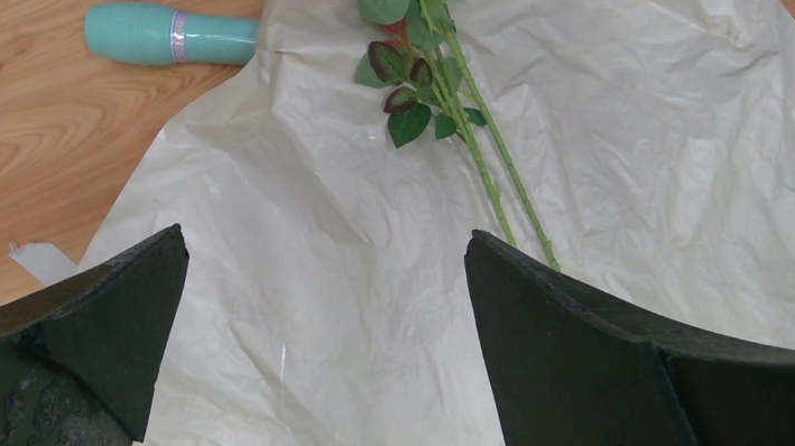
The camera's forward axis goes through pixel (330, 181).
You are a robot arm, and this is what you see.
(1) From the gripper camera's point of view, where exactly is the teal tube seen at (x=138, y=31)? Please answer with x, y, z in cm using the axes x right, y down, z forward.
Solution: (-13.3, -10.4, 33.4)
